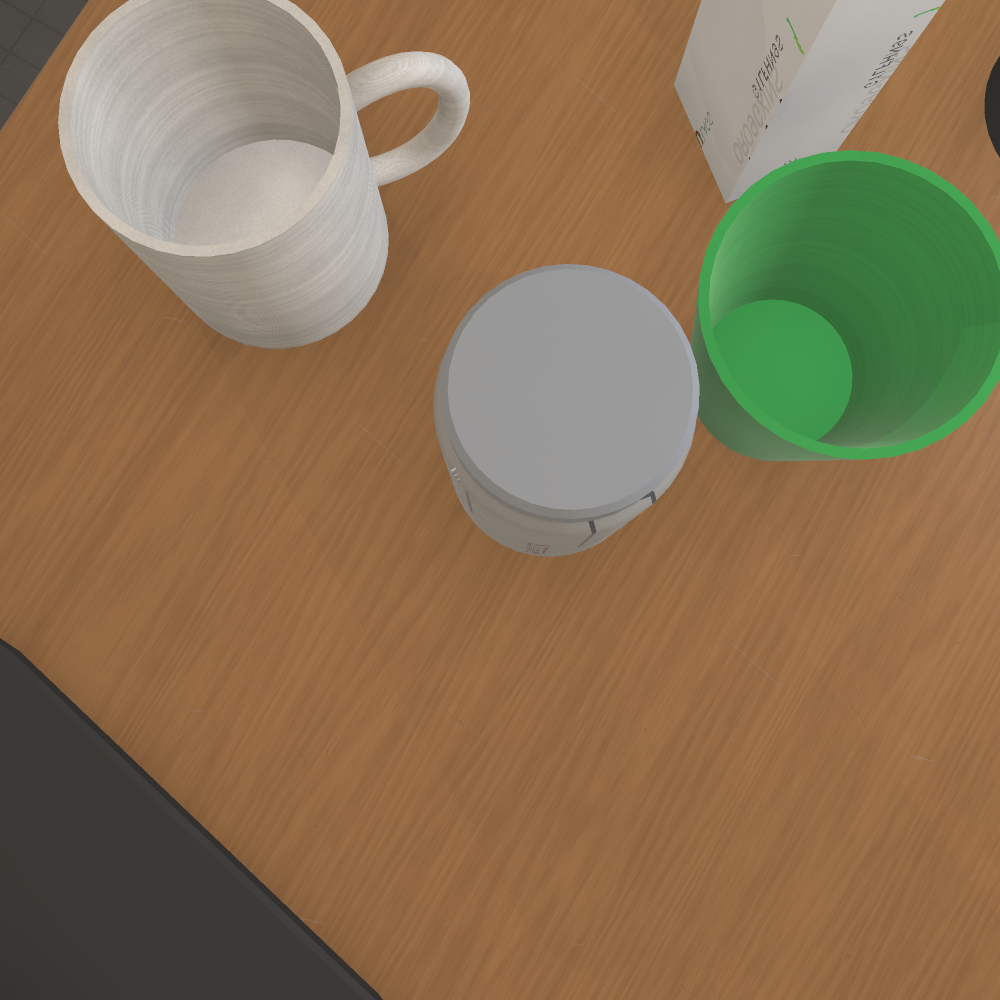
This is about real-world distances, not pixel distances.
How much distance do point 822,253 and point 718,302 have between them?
0.036 meters

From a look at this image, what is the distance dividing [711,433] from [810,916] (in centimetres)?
16.8

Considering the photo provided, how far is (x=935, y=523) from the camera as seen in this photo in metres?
0.365

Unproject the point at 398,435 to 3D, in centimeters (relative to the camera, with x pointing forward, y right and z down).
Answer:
(36.9, -3.6, -2.3)

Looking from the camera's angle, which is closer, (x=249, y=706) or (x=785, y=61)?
(x=785, y=61)

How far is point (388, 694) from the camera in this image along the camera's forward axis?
0.358 meters

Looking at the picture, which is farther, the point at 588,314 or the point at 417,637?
the point at 417,637

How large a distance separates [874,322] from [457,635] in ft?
0.580

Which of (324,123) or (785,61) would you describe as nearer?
(785,61)

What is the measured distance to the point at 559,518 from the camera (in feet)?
0.826

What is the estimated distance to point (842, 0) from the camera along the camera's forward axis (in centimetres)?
25.5

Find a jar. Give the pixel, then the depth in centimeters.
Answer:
(564, 407), 25.2 centimeters

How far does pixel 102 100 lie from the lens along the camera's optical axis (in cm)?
29.9

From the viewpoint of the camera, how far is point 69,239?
37.7cm

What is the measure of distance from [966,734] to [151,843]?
0.279 m

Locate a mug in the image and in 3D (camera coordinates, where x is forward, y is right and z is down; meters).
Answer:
(243, 157), at (0.376, -0.093, -0.124)

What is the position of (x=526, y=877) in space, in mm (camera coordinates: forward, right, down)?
(351, 9, 128)

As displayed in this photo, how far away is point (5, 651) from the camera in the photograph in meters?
0.351

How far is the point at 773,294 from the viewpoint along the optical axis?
0.366 m
